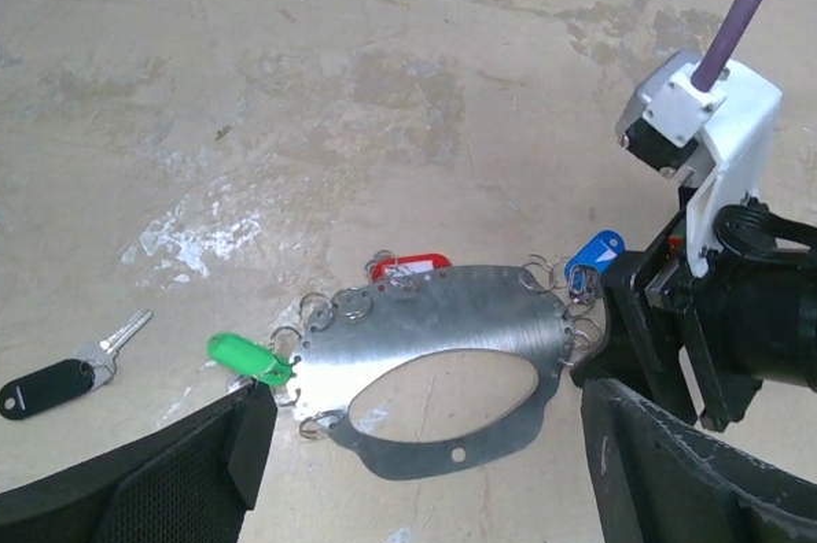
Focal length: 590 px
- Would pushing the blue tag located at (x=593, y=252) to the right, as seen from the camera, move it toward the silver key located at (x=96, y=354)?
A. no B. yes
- A. no
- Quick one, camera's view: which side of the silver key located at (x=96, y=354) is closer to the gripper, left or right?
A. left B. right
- B. right
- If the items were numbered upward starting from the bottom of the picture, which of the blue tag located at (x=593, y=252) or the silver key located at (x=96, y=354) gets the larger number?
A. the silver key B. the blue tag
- B. the blue tag
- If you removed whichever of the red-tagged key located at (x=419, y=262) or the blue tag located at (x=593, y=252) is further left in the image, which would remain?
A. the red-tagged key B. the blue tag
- B. the blue tag
